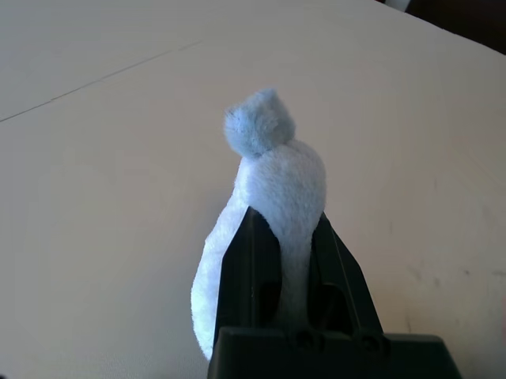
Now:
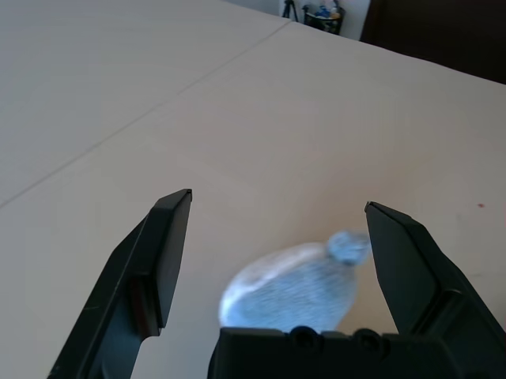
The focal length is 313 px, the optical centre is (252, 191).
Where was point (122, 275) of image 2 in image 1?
on the gripper
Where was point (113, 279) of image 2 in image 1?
on the gripper
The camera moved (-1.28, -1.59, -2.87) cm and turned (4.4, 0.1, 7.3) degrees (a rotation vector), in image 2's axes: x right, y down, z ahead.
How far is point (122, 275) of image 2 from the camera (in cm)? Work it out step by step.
Match in image 1: it moves with the camera, so can't triangulate
Depth by eye: about 7.6 cm
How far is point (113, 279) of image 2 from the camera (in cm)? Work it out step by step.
Match in image 1: it moves with the camera, so can't triangulate
Depth by eye: about 7.5 cm
